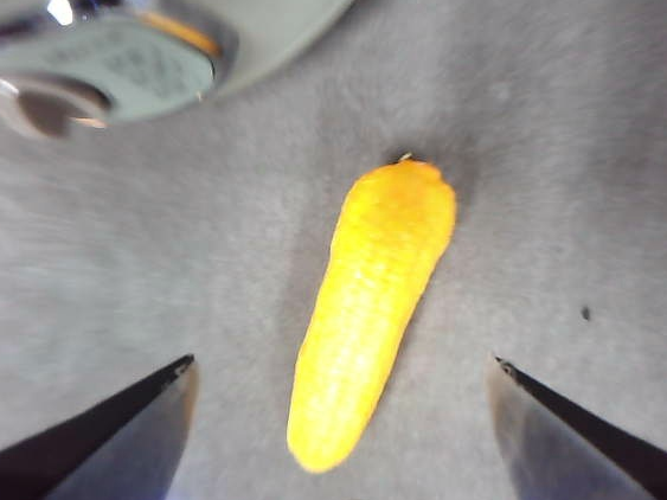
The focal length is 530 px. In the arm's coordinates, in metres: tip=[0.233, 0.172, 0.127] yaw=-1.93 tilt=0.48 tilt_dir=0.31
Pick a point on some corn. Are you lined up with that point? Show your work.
Corn: at (370, 303)
Where the gripper would land: (432, 334)
Gap right in the image ≈ -0.020 m
Gap up in the image ≈ 0.015 m
Image right, in the arm's axes = (cos(yaw), sin(yaw)) = (cos(-1.93), sin(-1.93)) = (-0.352, -0.936)
Image up, in the arm's axes = (-sin(yaw), cos(yaw)) = (0.936, -0.352)
Move = gap right × image right + gap up × image up = -0.020 × (-0.352, -0.936) + 0.015 × (0.936, -0.352) = (0.021, 0.013) m
Goal = tip + move = (0.233, 0.172) + (0.021, 0.013) = (0.254, 0.185) m
Distance to move = √(0.021² + 0.013²) = 0.025 m
Lined up (within 0.02 m)? 0.025 ≥ 0.02, so no
